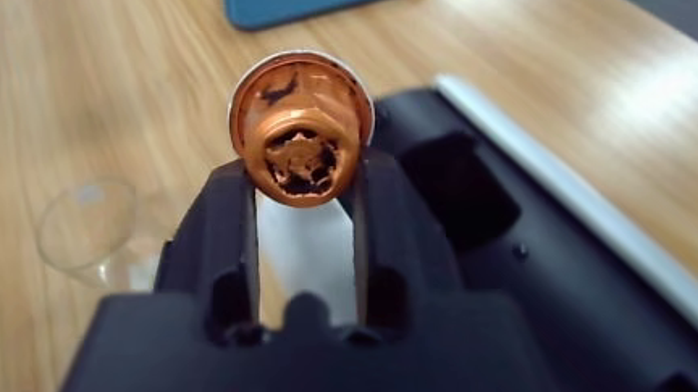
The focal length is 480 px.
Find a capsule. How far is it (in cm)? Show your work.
Pixel: (301, 126)
Opposite edges: (273, 199), (322, 55)
Apparent size = √((322 − 273)² + (199 − 55)²) = 152 px
Actual size ≈ 3.5 cm
Distance = focal length × actual size ÷ apparent size = 480 × 3.5 ÷ 152 = 11.1 cm
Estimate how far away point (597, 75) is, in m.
0.43
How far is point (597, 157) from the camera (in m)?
0.38
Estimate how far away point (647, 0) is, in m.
1.51
